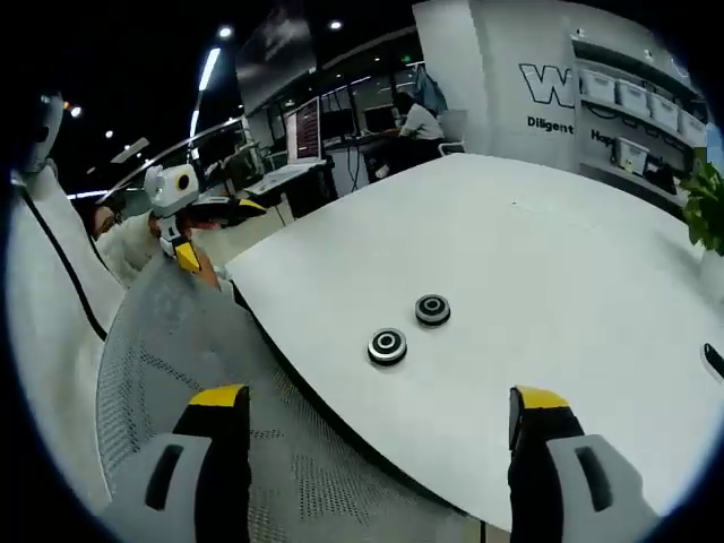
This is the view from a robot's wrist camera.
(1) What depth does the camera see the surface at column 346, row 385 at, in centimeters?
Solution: 22.0
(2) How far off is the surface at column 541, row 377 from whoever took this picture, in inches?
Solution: 7.8
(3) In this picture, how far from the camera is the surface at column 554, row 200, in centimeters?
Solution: 64.9
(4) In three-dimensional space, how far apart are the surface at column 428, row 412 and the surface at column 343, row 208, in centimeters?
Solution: 49.9
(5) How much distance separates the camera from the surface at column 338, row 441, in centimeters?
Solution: 17.3
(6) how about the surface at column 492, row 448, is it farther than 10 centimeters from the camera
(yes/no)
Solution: Yes.
